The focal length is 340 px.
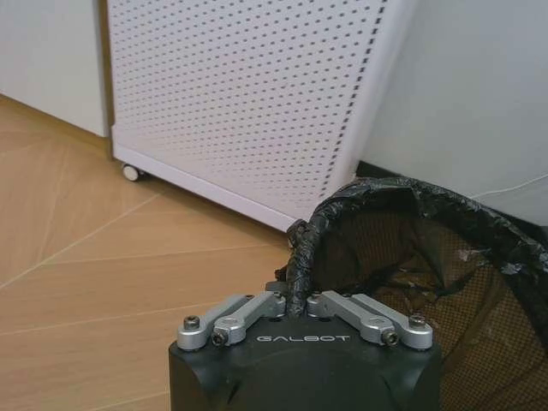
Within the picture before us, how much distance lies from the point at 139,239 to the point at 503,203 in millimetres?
1016

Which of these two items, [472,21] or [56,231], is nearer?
[56,231]

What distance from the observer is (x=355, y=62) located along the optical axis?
0.523 metres

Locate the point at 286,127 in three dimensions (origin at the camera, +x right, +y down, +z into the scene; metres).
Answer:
(0.020, -0.154, 0.621)

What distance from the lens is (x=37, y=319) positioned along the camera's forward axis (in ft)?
1.710

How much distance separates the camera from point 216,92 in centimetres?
64.6

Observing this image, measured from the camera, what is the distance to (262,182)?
2.298ft

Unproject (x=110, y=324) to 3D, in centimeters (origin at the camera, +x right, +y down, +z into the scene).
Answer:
(-26.5, 18.2, 54.1)

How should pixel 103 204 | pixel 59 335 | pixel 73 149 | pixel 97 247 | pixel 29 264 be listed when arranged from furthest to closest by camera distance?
pixel 73 149 > pixel 103 204 > pixel 97 247 > pixel 29 264 > pixel 59 335

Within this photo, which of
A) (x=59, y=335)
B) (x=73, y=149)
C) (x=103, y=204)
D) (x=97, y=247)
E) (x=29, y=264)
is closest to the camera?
(x=59, y=335)

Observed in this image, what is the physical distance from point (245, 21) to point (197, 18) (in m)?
0.097

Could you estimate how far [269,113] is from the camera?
24.48 inches

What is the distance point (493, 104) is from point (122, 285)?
3.307 feet

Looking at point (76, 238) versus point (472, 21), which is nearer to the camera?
point (76, 238)

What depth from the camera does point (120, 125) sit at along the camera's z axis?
31.44 inches

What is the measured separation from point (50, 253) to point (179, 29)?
485 millimetres

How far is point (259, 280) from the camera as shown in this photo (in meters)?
0.689

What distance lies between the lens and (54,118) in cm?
103.5

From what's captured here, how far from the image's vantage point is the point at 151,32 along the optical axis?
0.644 metres

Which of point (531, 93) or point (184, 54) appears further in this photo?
point (531, 93)

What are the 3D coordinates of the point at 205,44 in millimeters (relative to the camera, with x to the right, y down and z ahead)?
(-128, -302, 611)

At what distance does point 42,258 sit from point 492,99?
1.125 m

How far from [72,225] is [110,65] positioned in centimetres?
37.3
